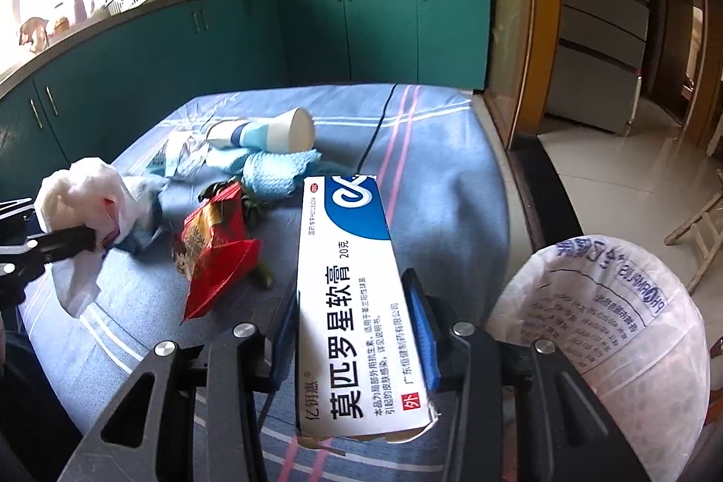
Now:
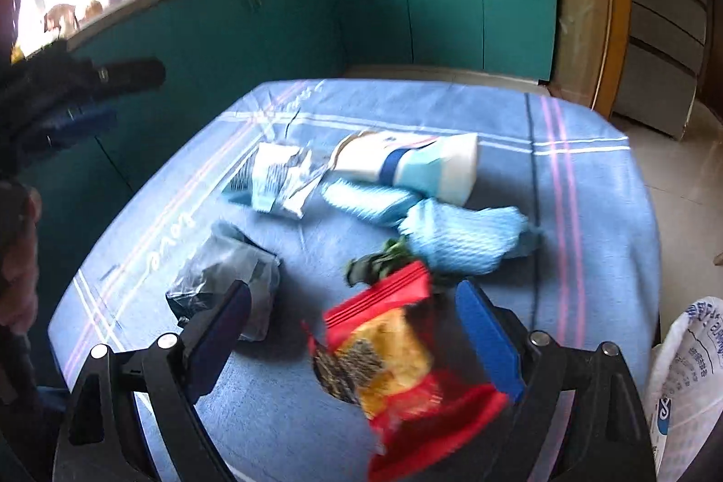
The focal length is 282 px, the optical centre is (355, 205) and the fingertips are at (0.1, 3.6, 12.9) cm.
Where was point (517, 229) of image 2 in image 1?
[307, 160]
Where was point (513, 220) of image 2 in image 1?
[308, 156]
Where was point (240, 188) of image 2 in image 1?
[159, 164]
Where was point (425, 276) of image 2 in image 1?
[237, 189]
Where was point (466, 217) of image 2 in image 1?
[277, 157]
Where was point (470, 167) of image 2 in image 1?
[288, 128]
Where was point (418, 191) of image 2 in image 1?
[255, 148]
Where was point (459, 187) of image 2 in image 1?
[280, 142]
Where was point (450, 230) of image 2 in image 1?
[263, 166]
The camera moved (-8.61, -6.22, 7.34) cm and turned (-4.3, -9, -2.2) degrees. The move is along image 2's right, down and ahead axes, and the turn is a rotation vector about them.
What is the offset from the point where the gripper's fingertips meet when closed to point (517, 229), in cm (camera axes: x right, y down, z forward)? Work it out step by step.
Same point in image 1: (307, 160)
Lens distortion: too large to triangulate
Depth by eye ≈ 13.1 cm
Right of the camera ≈ 8.6 cm
Down from the camera ≈ 1.2 cm
From the fingertips = (right, down, depth) − fingertips = (8.6, 1.2, 13.1) − (0.1, 3.6, 12.9) = (8.5, -2.4, 0.2) cm
Is that point where the fingertips would close? no
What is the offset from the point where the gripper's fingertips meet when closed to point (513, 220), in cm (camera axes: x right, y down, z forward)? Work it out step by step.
Same point in image 1: (308, 156)
Lens distortion: too large to triangulate
Depth by eye ≈ 13.5 cm
Right of the camera ≈ 8.6 cm
Down from the camera ≈ 0.8 cm
From the fingertips = (right, down, depth) − fingertips = (8.6, 0.8, 13.5) − (0.1, 3.6, 12.9) = (8.5, -2.8, 0.6) cm
Is that point where the fingertips would close? no
